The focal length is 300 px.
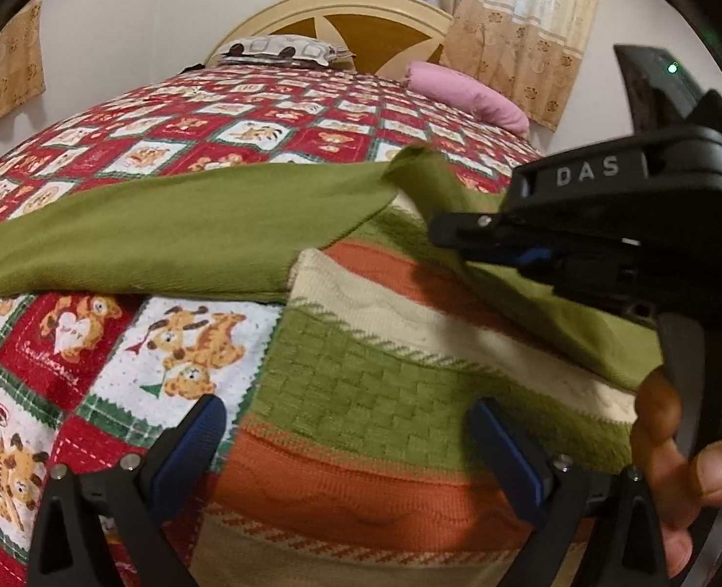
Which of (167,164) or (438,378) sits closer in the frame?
(438,378)

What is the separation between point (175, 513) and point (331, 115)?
520 mm

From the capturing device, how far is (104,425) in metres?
0.074

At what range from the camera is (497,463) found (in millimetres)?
78

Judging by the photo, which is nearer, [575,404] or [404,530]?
[404,530]

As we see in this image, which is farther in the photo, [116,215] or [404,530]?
[116,215]

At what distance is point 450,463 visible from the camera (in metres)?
0.091

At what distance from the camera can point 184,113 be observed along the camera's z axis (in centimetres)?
32.9

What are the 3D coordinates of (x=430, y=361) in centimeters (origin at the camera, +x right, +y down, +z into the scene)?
(2.8, 2.7, 11.7)

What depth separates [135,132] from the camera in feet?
0.889

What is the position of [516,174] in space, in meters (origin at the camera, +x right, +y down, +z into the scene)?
(0.050, -0.039, 0.082)

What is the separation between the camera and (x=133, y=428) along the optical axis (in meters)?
0.079

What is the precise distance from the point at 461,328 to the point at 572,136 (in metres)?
2.027

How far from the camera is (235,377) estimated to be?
0.106m

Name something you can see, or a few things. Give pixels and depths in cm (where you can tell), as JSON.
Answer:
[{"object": "patterned pillow", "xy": [277, 49]}, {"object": "cream headboard", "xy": [335, 10]}, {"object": "pink pillow", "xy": [467, 98], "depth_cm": 92.9}, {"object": "knitted sweater", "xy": [395, 401], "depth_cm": 10.2}, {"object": "red patchwork bedspread", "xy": [111, 352], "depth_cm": 9.7}]

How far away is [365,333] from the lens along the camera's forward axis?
0.116 meters

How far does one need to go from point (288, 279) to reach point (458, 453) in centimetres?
10.3

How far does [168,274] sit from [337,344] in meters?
0.091
